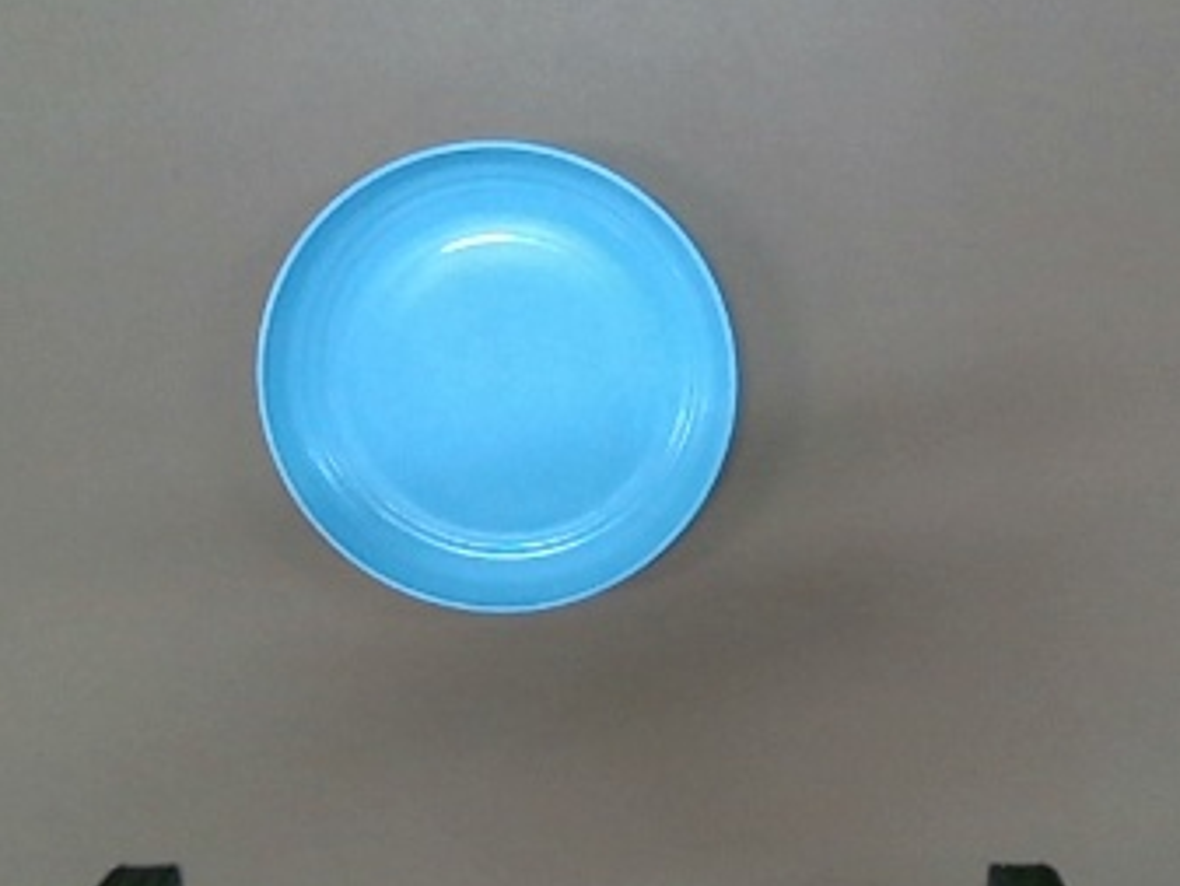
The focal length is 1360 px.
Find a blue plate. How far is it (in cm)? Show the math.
Pixel: (498, 344)
Edges: (260, 378), (737, 378)
Apparent span = 737 − 260 = 477 px
Real span ≈ 19.8 cm
Depth = focal length × real span ÷ apparent span = 1360 × 19.8 ÷ 477 = 56.5 cm
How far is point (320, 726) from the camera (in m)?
0.610
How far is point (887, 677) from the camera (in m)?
0.613
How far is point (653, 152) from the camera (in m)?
0.572
